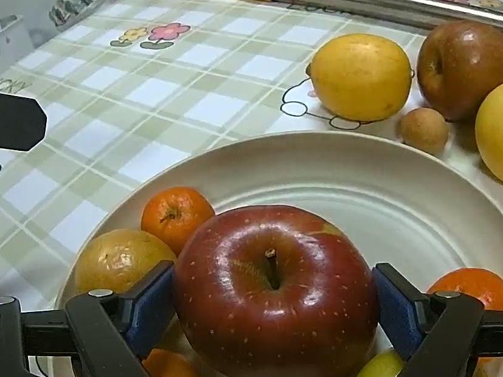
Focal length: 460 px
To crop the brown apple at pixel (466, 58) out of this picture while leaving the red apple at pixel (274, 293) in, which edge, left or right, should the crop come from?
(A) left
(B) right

(B) right

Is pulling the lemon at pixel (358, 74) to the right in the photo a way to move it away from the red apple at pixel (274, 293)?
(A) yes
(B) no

(A) yes

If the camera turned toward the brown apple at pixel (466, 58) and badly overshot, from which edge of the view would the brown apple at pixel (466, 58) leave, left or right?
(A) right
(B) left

(B) left

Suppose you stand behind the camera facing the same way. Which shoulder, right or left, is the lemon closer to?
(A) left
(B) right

(B) right

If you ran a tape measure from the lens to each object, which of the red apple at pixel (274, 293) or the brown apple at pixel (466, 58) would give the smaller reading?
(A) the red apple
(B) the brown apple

(A) the red apple

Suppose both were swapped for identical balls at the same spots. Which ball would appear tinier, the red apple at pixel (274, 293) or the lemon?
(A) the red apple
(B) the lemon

(B) the lemon

